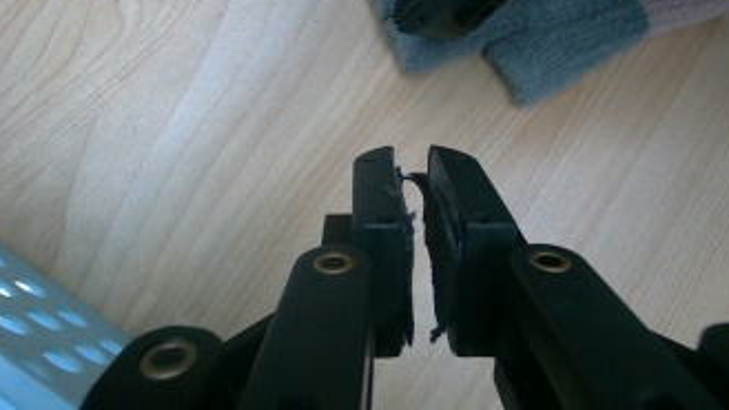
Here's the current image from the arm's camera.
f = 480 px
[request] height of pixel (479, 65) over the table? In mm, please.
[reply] Approx. 0 mm
